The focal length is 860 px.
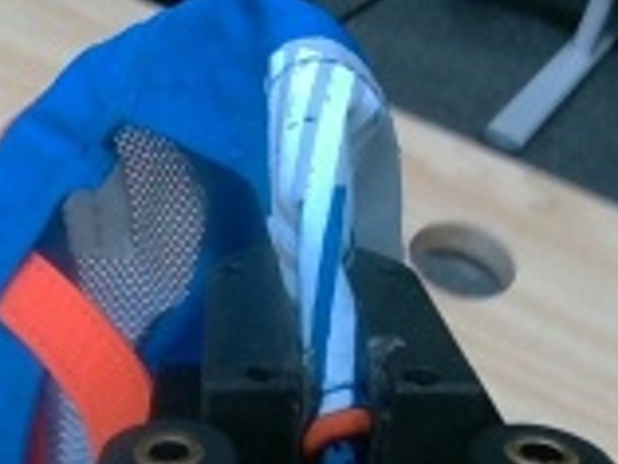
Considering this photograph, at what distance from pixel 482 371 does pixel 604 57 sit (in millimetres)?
1554

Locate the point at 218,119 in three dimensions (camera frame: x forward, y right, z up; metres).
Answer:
(0.112, -0.012, 0.014)

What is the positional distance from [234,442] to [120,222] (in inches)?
2.14

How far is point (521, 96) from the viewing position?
158.2 cm

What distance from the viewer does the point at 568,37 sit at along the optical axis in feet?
5.937

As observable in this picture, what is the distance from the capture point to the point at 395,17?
1.792 meters

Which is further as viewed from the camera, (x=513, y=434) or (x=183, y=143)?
(x=183, y=143)

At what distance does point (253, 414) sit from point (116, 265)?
0.170 feet

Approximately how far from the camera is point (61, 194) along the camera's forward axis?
12.3cm

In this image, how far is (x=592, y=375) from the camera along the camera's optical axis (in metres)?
0.369

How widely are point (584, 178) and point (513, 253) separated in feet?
3.696

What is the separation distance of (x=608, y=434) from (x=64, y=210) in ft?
0.936

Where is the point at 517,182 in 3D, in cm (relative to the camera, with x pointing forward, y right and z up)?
(45.8, 10.6, 2.5)

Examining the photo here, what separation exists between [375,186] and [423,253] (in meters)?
0.303

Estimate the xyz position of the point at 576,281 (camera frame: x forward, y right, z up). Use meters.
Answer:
(0.410, 0.123, -0.023)

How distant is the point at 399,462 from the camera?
0.079 metres

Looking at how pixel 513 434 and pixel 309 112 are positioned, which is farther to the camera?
pixel 309 112

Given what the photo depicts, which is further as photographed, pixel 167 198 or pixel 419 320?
pixel 167 198

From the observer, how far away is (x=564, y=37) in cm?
180.9

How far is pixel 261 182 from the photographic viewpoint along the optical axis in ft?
0.341

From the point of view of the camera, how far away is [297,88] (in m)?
0.105
